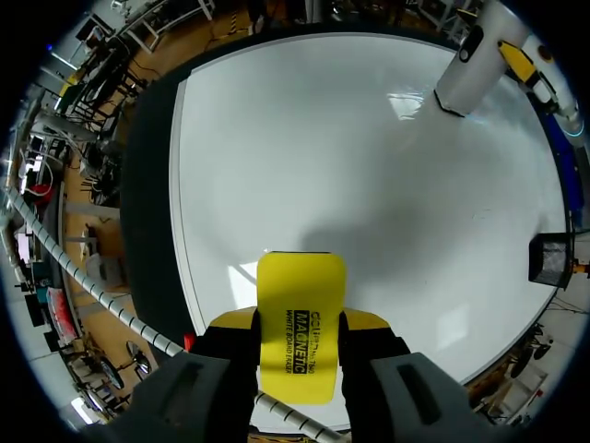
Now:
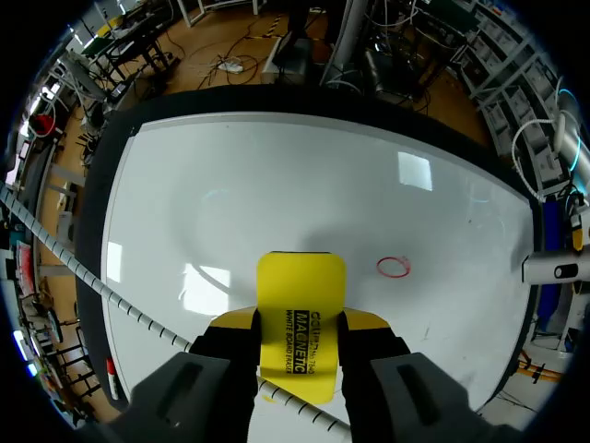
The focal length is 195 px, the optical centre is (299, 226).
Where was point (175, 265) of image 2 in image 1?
[287, 127]
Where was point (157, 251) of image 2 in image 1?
[259, 126]
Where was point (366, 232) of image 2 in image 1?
[420, 81]
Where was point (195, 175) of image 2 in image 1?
[280, 69]
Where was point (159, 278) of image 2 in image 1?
[269, 147]
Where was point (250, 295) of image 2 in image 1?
[371, 126]
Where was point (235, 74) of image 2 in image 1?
hidden
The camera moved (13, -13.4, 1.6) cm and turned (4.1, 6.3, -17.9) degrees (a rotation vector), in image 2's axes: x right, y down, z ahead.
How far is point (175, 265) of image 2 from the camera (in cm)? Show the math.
In image 1: (287, 127)
Lens distortion: too large to triangulate
Depth by eye ≈ 17.5 cm
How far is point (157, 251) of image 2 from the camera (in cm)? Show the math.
In image 1: (259, 126)
Lens distortion: too large to triangulate
Depth by eye ≈ 17.5 cm
